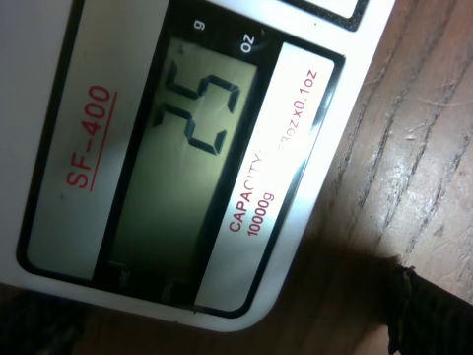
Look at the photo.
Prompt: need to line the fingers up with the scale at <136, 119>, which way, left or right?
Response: left

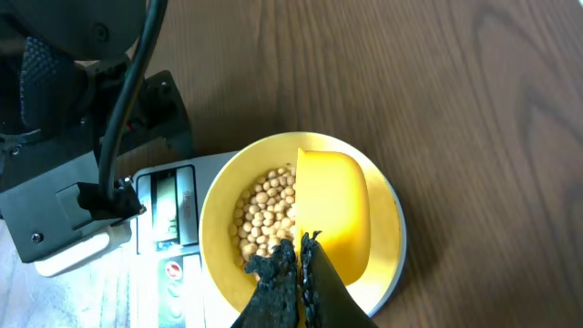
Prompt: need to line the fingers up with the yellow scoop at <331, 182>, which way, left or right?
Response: right

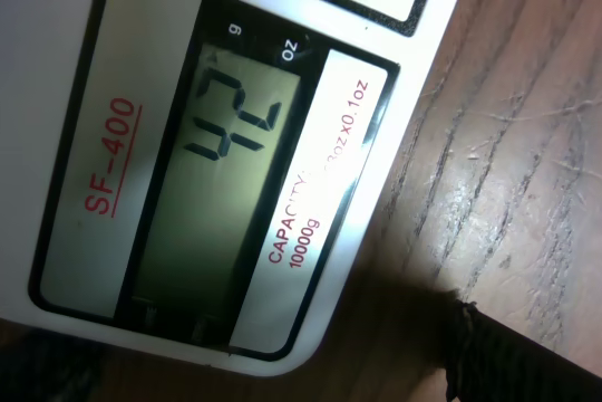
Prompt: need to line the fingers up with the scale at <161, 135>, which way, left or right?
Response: left

